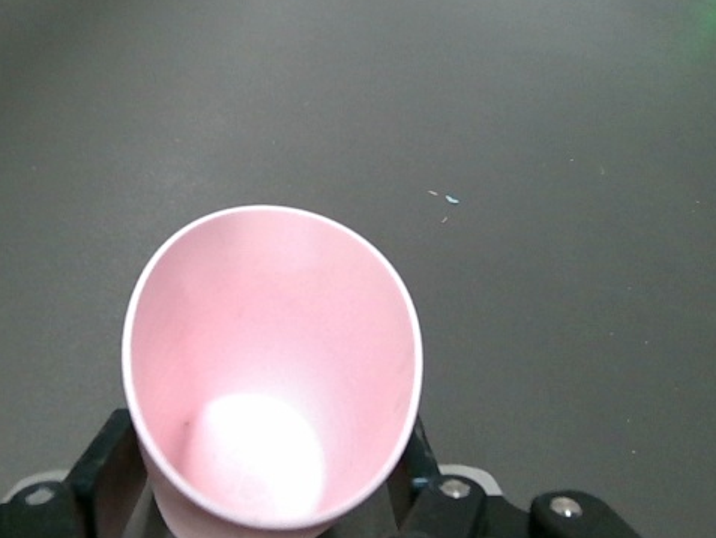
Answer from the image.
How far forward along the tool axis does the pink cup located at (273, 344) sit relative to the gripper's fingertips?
I'd say 0.019 metres.
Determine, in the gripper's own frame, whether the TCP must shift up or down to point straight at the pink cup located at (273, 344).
Go up.
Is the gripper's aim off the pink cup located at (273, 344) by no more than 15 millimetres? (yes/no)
No.
